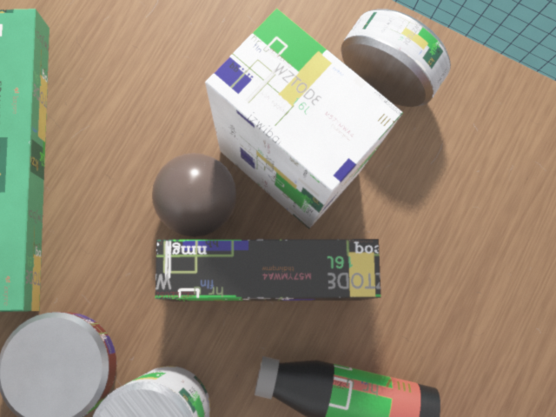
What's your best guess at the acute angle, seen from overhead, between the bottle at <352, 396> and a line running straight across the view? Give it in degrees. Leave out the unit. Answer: 12
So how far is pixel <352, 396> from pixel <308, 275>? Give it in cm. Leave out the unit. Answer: 10.0
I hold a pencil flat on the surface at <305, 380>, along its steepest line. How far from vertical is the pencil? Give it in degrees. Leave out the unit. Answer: 64
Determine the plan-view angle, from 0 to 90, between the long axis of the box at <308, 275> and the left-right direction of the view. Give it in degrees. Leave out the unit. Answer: 1
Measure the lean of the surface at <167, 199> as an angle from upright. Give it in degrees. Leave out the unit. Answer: 53
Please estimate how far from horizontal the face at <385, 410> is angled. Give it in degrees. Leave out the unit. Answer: 4
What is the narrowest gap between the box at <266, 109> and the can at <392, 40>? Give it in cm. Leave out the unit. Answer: 5.6
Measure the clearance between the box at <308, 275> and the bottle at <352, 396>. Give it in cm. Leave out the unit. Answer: 4.3
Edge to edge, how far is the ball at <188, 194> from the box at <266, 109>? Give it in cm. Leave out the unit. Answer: 1.2
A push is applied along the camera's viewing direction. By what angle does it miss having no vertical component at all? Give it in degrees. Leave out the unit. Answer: 80
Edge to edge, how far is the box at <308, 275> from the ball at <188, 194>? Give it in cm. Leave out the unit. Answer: 0.9
